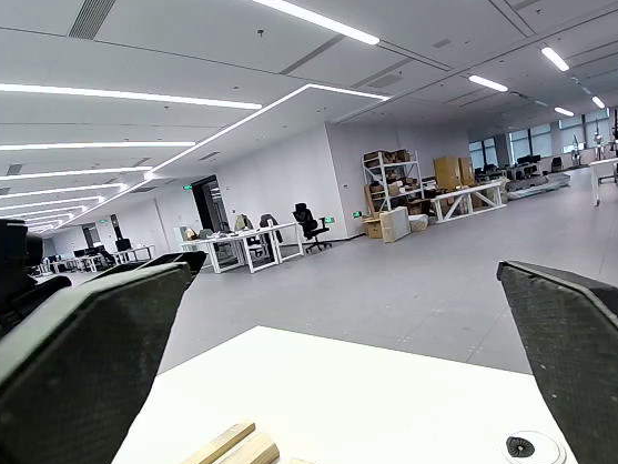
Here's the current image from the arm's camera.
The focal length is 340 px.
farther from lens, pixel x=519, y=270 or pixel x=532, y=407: Pixel x=532, y=407.
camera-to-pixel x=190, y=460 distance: 41.3 centimeters.
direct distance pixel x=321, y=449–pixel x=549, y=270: 40.1 centimeters.
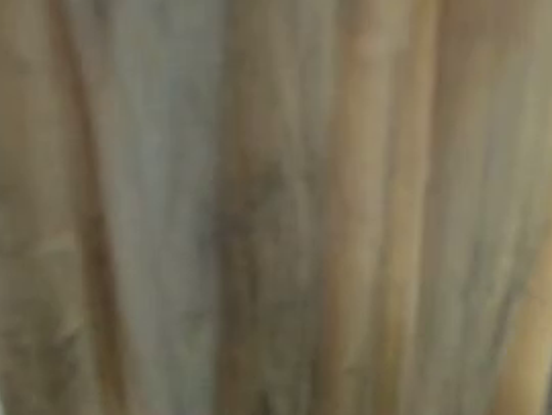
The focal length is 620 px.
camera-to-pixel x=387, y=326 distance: 5.4 centimeters.
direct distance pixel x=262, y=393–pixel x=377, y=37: 3.2 centimeters.
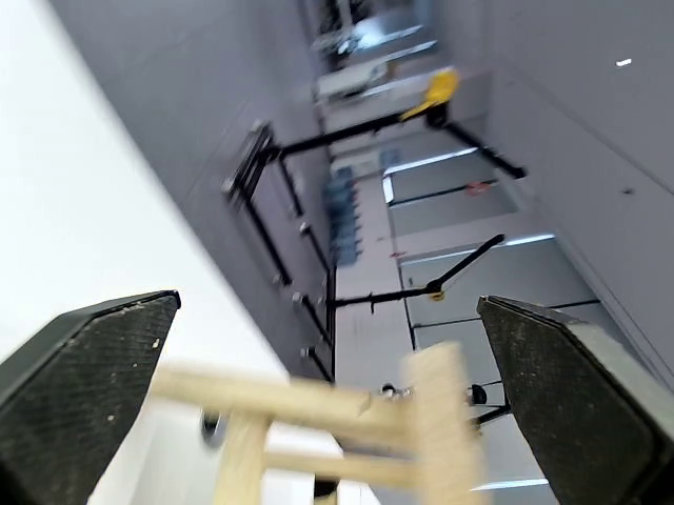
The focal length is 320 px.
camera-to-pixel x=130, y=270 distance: 26.0 centimeters.
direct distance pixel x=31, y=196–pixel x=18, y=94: 6.4 centimeters.
